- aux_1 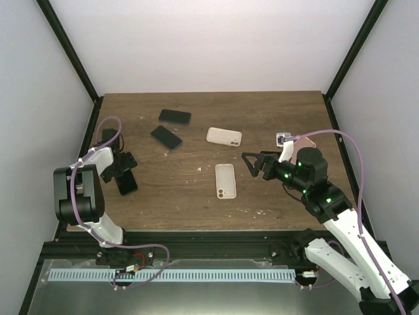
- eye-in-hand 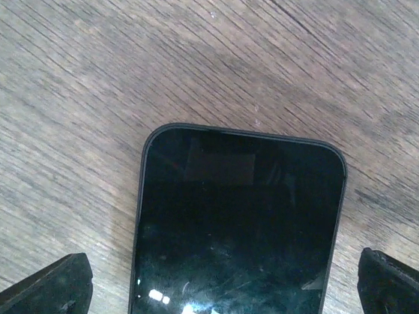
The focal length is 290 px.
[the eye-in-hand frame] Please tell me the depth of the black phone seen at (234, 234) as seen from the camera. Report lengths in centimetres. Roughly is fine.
The depth is 10cm.

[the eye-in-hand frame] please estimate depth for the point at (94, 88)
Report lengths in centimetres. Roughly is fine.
11cm, roughly.

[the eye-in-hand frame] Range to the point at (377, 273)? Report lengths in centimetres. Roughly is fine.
I'd say 8cm.

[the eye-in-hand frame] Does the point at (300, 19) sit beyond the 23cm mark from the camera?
no

